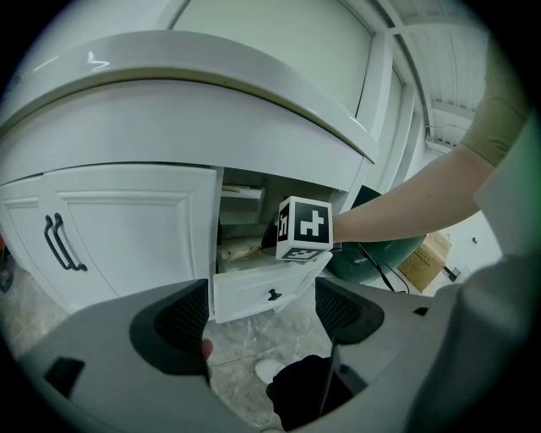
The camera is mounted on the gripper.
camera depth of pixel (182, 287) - 6 centimetres
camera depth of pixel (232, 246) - 39 centimetres
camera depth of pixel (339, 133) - 17 centimetres
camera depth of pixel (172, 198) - 13 centimetres
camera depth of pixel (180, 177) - 12 centimetres
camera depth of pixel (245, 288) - 21 centimetres
